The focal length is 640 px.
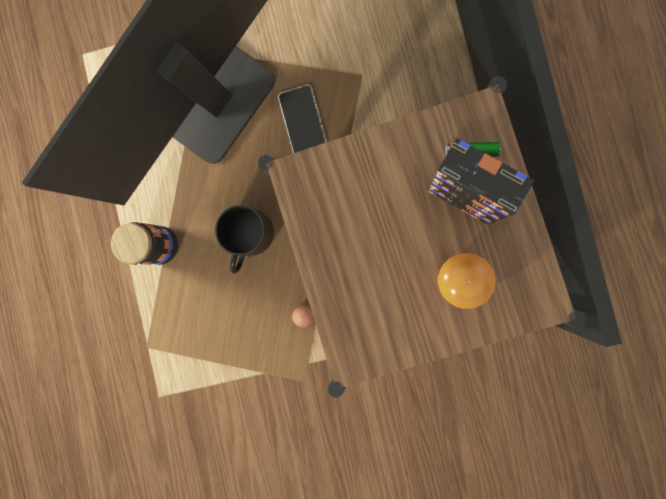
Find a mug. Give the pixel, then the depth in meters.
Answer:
(243, 233), 1.252 meters

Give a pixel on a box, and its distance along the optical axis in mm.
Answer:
(479, 184), 629 mm

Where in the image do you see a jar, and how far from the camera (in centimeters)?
[144,244], 112.2 centimeters

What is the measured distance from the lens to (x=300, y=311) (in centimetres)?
120.6

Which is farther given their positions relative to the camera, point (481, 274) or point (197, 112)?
point (197, 112)

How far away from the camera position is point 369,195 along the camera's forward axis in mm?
830

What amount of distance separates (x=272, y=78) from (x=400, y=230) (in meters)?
0.559

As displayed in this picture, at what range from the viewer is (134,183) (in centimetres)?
118.0

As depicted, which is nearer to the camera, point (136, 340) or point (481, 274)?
point (481, 274)

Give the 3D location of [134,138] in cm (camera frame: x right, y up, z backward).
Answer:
(-33.4, 18.7, -107.0)

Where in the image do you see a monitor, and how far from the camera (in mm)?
(155, 53), 957 mm

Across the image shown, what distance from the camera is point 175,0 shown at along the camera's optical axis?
0.914 m

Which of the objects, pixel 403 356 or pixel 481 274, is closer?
pixel 481 274

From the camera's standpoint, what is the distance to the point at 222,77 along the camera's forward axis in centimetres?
125.5

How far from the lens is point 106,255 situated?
78.49 inches

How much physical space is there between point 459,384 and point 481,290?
1.191 metres

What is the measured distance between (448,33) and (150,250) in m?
0.690

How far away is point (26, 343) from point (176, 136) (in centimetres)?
113.1

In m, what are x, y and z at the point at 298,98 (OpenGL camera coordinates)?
(-0.067, 0.293, -1.241)

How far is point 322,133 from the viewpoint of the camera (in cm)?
123.5

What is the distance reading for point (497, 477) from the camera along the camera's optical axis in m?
1.866
